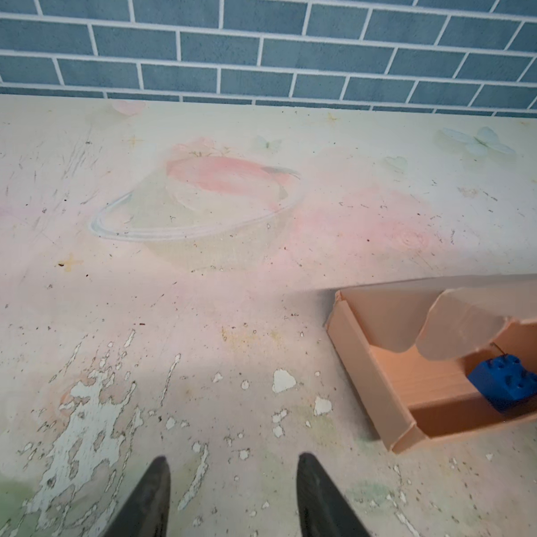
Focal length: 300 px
The side offset from the fingertips to the small blue brick at 506,384 works out to 8.7 inches right.
Measured against the claw, the paper box at 362,367 lies right.
The axial distance from the jaws to the small blue brick at 506,384 is 4.7 inches.
